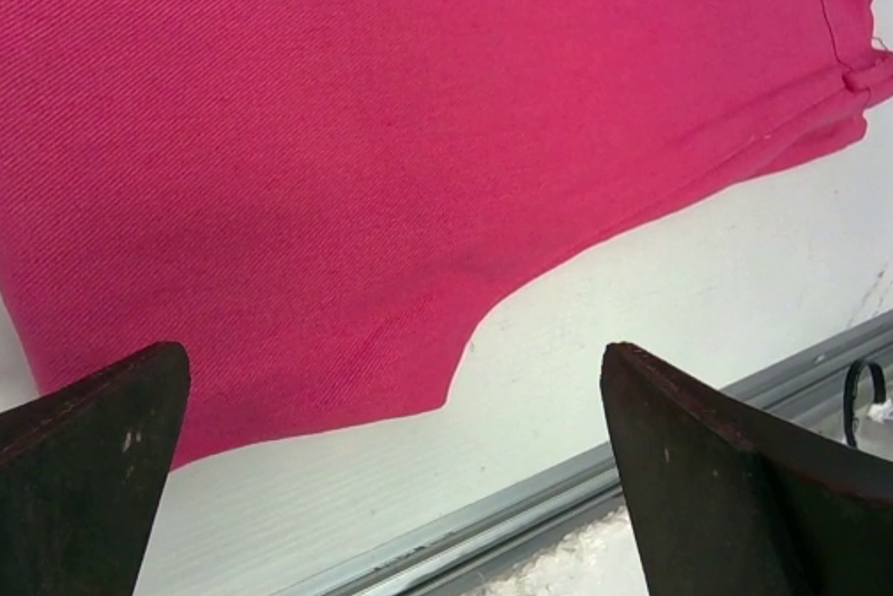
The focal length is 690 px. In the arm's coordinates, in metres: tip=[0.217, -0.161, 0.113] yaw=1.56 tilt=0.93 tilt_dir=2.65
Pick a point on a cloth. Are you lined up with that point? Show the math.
Cloth: pixel (282, 106)
Going straight down, the gripper lands at: (253, 307)
Error right in the picture: about 0.013 m
Error up in the picture: about 0.067 m
Picture right, in the arm's axes = (cos(yaw), sin(yaw)) = (cos(1.56), sin(1.56)) = (0.011, 1.000)
Picture up, in the arm's axes = (-sin(yaw), cos(yaw)) = (-1.000, 0.011)
Move = error right * picture right + error up * picture up = 0.013 * (0.011, 1.000) + 0.067 * (-1.000, 0.011) = (-0.067, 0.014) m
New position = tip + move = (0.217, -0.161) + (-0.067, 0.014) = (0.150, -0.147) m
Length of the move = sqrt((-0.067)^2 + 0.014^2) = 0.068 m
Lined up (within 0.02 m)? 0.068 >= 0.02, so no
